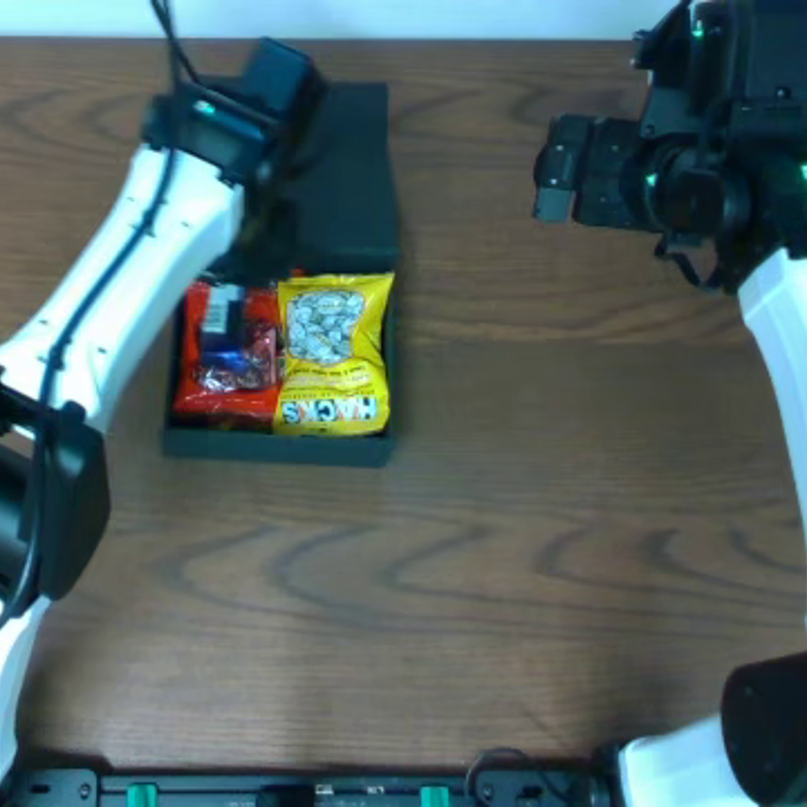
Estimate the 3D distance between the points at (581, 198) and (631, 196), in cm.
3.0
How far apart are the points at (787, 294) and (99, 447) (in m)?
0.33
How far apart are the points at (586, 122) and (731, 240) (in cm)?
18.2
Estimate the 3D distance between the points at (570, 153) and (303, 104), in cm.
17.7
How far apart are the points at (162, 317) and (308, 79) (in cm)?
21.8
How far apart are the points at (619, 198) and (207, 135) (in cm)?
26.5
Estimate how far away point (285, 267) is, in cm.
77.7
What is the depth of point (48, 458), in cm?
49.0
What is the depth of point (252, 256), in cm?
77.0
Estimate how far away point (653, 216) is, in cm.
61.5
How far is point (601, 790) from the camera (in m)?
0.70
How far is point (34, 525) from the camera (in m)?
0.52
